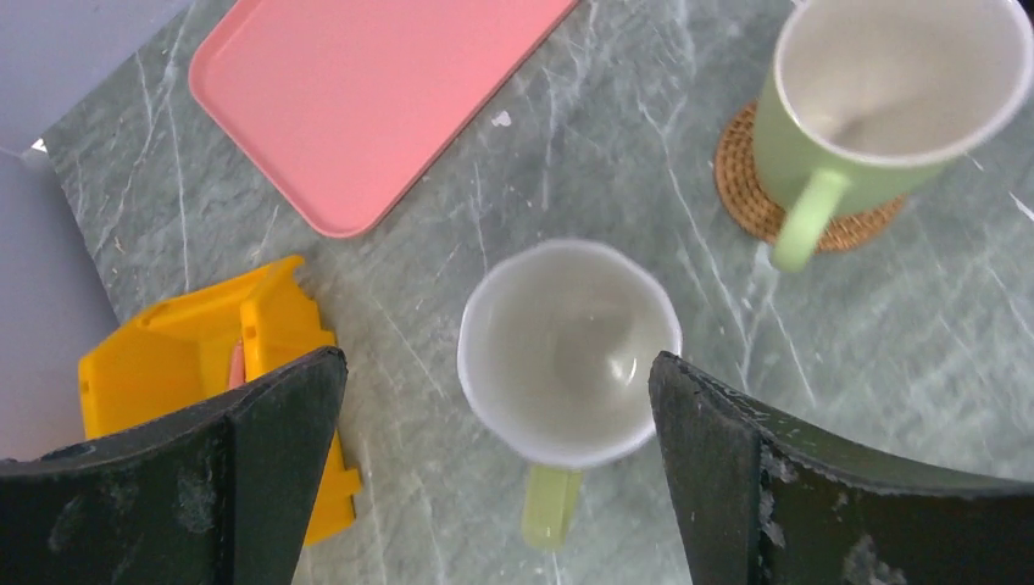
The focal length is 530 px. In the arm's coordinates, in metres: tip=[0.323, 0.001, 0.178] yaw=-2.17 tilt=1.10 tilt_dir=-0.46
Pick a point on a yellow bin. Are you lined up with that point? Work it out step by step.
Yellow bin: at (162, 356)
Going straight down, the gripper lands at: (581, 380)
Gap right in the picture ≈ -0.268 m
Gap up in the picture ≈ 0.013 m
Picture right, in the arm's axes = (cos(yaw), sin(yaw)) = (cos(-2.17), sin(-2.17)) = (-0.564, -0.826)
Picture up, in the arm's axes = (-sin(yaw), cos(yaw)) = (0.826, -0.564)
Move = gap right * picture right + gap up * picture up = -0.268 * (-0.564, -0.826) + 0.013 * (0.826, -0.564) = (0.162, 0.214) m
Goal = tip + move = (0.323, 0.001) + (0.162, 0.214) = (0.485, 0.215) m
Length of the move = sqrt(0.162^2 + 0.214^2) = 0.268 m
Lined up (within 0.02 m)? 0.268 >= 0.02, so no
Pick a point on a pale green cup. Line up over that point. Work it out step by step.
Pale green cup: at (568, 326)
Going straight down, the gripper lands at: (581, 380)
Gap right in the picture ≈ 0.005 m (measured parallel to the ground, though from here the point appears left of the landing spot)
Gap up in the picture ≈ 0.021 m
Picture right, in the arm's axes = (cos(yaw), sin(yaw)) = (cos(-2.17), sin(-2.17)) = (-0.564, -0.826)
Picture up, in the arm's axes = (-sin(yaw), cos(yaw)) = (0.826, -0.564)
Move = gap right * picture right + gap up * picture up = 0.005 * (-0.564, -0.826) + 0.021 * (0.826, -0.564) = (0.015, -0.016) m
Goal = tip + move = (0.323, 0.001) + (0.015, -0.016) = (0.338, -0.015) m
Length of the move = sqrt(0.015^2 + (-0.016)^2) = 0.022 m
Lined up to begin with (within 0.02 m)? 0.022 >= 0.02, so no
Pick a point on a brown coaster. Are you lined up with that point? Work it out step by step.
Brown coaster: at (755, 212)
Going straight down, the gripper lands at: (581, 380)
Gap right in the picture ≈ 0.099 m
Gap up in the picture ≈ 0.091 m
Picture right, in the arm's axes = (cos(yaw), sin(yaw)) = (cos(-2.17), sin(-2.17)) = (-0.564, -0.826)
Picture up, in the arm's axes = (-sin(yaw), cos(yaw)) = (0.826, -0.564)
Move = gap right * picture right + gap up * picture up = 0.099 * (-0.564, -0.826) + 0.091 * (0.826, -0.564) = (0.019, -0.133) m
Goal = tip + move = (0.323, 0.001) + (0.019, -0.133) = (0.342, -0.132) m
Length of the move = sqrt(0.019^2 + (-0.133)^2) = 0.134 m
Lined up (within 0.02 m)? 0.134 >= 0.02, so no
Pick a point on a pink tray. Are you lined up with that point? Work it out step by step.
Pink tray: at (343, 85)
Going straight down, the gripper lands at: (581, 380)
Gap right in the picture ≈ -0.167 m
Gap up in the picture ≈ 0.208 m
Picture right, in the arm's axes = (cos(yaw), sin(yaw)) = (cos(-2.17), sin(-2.17)) = (-0.564, -0.826)
Picture up, in the arm's axes = (-sin(yaw), cos(yaw)) = (0.826, -0.564)
Move = gap right * picture right + gap up * picture up = -0.167 * (-0.564, -0.826) + 0.208 * (0.826, -0.564) = (0.266, 0.021) m
Goal = tip + move = (0.323, 0.001) + (0.266, 0.021) = (0.589, 0.022) m
Length of the move = sqrt(0.266^2 + 0.021^2) = 0.267 m
Lined up (within 0.02 m)? 0.267 >= 0.02, so no
